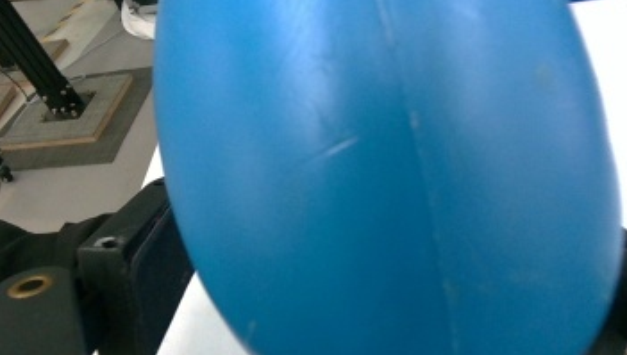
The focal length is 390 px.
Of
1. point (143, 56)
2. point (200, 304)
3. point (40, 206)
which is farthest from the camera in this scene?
point (143, 56)

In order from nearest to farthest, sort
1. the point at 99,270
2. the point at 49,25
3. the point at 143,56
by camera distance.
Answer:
the point at 99,270
the point at 143,56
the point at 49,25

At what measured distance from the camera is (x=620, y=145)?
9.06 inches

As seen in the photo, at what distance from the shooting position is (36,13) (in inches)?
94.34

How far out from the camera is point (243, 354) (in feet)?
0.59

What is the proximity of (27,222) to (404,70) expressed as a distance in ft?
4.79

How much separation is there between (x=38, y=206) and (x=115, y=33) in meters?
1.18

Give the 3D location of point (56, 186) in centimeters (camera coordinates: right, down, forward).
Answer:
(-85.8, 3.0, 127.4)

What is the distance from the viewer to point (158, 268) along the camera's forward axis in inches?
2.99

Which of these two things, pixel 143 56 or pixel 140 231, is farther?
pixel 143 56

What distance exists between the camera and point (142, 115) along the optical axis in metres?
1.48

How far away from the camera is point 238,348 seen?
0.18 meters

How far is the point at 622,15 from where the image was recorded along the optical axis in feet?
1.06

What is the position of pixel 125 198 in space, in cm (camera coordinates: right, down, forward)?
(-58.2, 6.6, 119.5)

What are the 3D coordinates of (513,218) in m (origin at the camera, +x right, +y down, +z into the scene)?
(0.022, 0.005, 0.043)

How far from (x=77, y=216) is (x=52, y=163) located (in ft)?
1.07

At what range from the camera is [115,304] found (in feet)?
0.22

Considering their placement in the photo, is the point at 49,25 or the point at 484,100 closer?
the point at 484,100

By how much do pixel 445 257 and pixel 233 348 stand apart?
0.542 ft

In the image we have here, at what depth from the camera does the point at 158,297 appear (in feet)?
0.25

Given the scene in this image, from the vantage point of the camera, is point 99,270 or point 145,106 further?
point 145,106

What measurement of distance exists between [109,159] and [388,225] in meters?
1.47

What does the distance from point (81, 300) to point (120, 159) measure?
140.7cm
